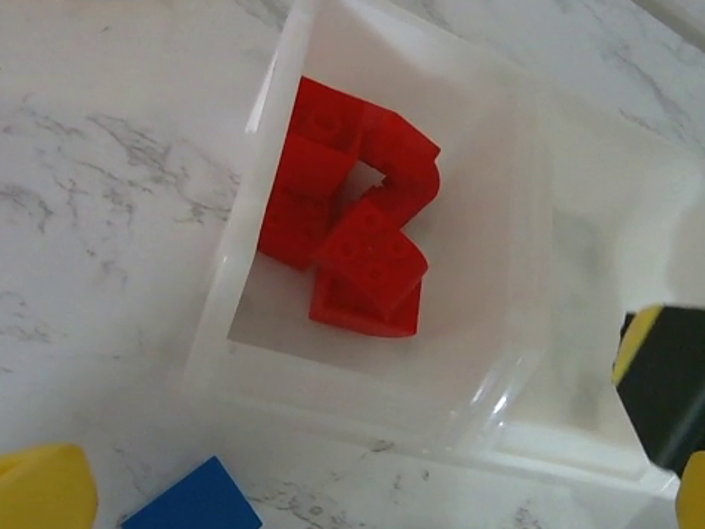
Input: Now find how far point column 348, row 66 is from the red legos at column 361, row 235. Give it in centimeters. Tell me briefly.
Output: Roughly 8.7 cm in a straight line.
Input: what depth is the red legos at column 361, row 235 at
Give it in centimeters. Tell me briefly.
Output: 24.7 cm, roughly.
Input: How far does the camera sit from point column 257, row 473, in centimeters? Answer in a sentence.
Output: I'd say 24.7 cm.
Input: What's the depth to point column 146, row 440, in centimeters? Tell me briefly.
Output: 23.5 cm.
Input: Distance of point column 613, row 326 relative to point column 110, row 296, in centimeters? Tell me briefly.
Output: About 27.9 cm apart.
Input: What distance separates point column 613, row 326 from the camera, in centimeters? Answer in a sentence.
Output: Its depth is about 34.4 cm.
